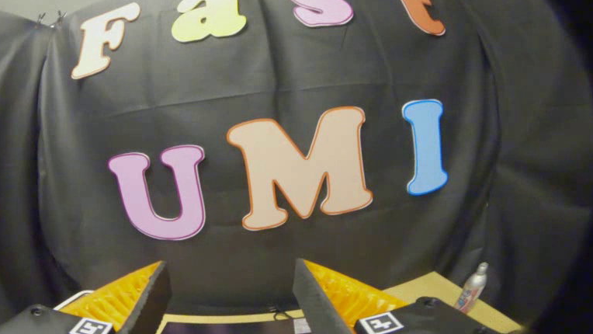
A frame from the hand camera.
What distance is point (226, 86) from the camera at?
Roughly 23.5 in.
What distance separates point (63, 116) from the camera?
21.5 in from the camera.
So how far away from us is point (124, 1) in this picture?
Estimated at 21.8 in.
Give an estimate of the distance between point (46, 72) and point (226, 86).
Estimated: 28.8 in.
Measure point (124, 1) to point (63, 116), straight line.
It comes to 20.7 in.
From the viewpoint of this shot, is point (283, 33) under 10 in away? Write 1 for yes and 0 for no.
0
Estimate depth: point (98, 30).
Close to 21.5 in.
